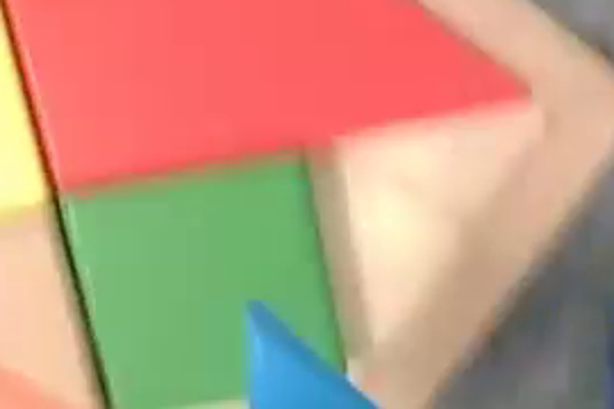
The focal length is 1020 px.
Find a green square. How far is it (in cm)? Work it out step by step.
Pixel: (180, 251)
Edge pixels: (87, 308), (323, 263)
Apparent size = √((323 - 87)² + (308 - 263)²) = 240 px
True size ≈ 3.5 cm
Distance = focal length × true size / apparent size = 1020 × 3.5 / 240 = 14.9 cm
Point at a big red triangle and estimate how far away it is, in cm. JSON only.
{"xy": [192, 23], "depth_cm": 14.2}
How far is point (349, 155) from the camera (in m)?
0.15
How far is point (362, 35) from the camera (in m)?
0.14
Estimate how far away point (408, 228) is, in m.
0.16
